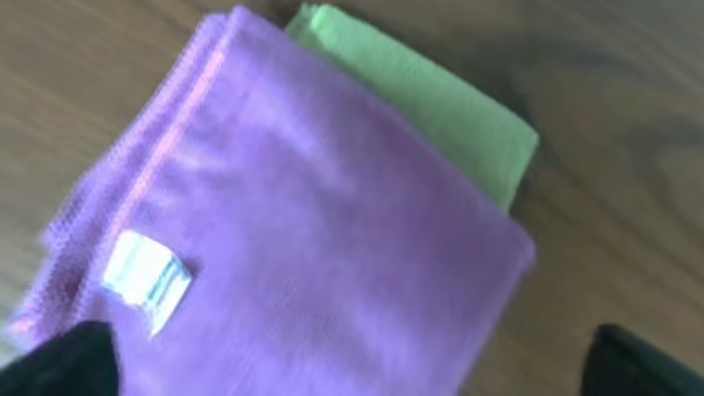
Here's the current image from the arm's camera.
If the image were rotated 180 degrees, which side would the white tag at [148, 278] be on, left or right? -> right
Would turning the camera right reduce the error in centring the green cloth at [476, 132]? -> yes
